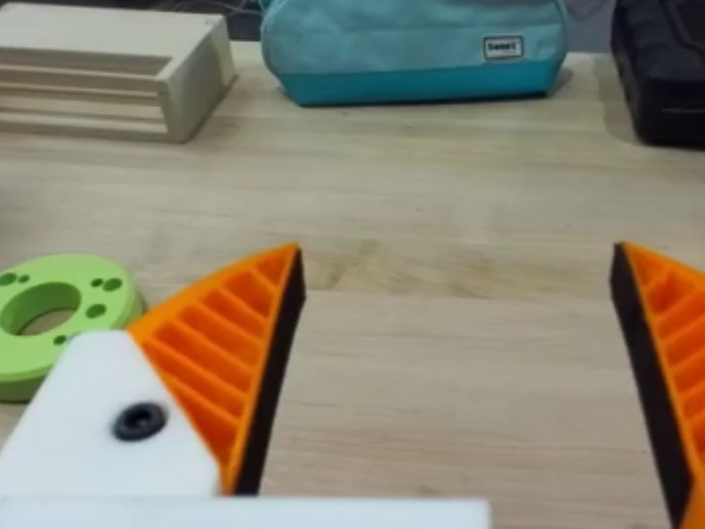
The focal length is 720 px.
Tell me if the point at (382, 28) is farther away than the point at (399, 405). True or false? True
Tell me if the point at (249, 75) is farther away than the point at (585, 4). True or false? False
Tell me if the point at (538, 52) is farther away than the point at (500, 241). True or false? True
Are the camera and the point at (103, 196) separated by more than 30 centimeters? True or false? True
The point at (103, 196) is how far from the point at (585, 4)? 111 centimeters
